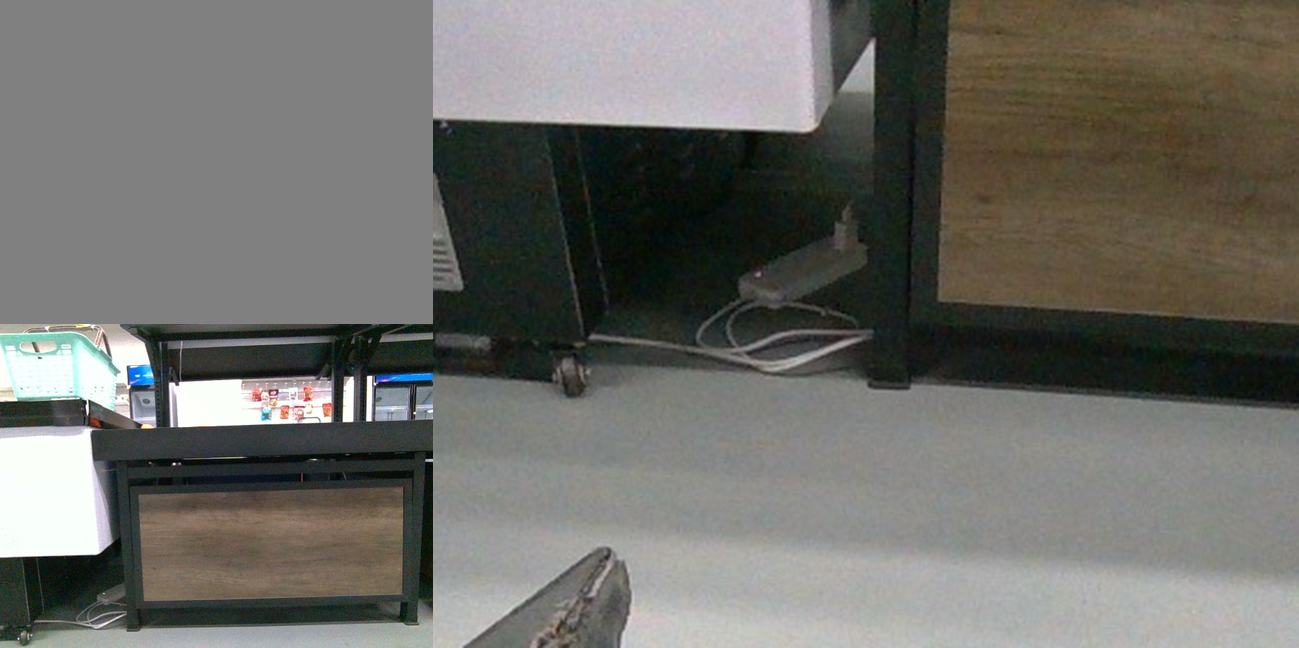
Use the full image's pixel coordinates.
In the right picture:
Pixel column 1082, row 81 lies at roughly 91.7 centimetres from the camera.
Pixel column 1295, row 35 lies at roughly 88.5 centimetres from the camera.
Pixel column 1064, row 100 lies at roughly 92.7 centimetres from the camera.
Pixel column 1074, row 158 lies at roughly 95.1 centimetres from the camera.
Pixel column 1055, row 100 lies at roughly 92.8 centimetres from the camera.
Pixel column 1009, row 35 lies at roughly 91.0 centimetres from the camera.
